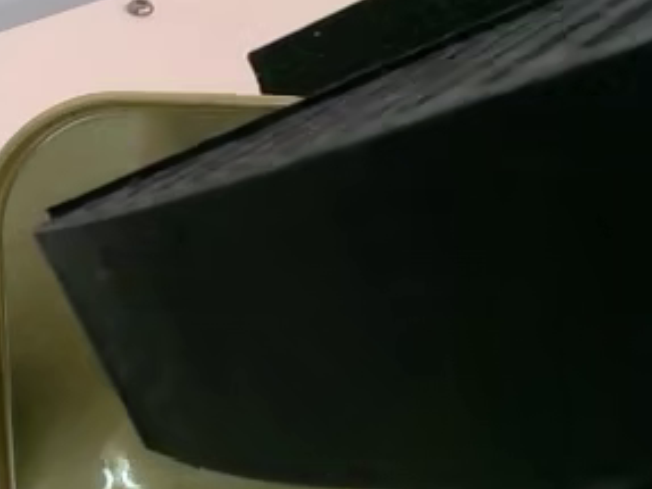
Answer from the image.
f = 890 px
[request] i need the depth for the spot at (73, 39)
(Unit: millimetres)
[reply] 441mm
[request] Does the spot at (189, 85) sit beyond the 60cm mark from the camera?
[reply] No
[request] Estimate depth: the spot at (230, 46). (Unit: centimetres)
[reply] 45.7cm
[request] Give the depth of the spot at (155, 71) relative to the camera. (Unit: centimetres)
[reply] 43.4cm
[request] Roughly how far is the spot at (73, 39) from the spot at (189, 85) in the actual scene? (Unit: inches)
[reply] 2.6in
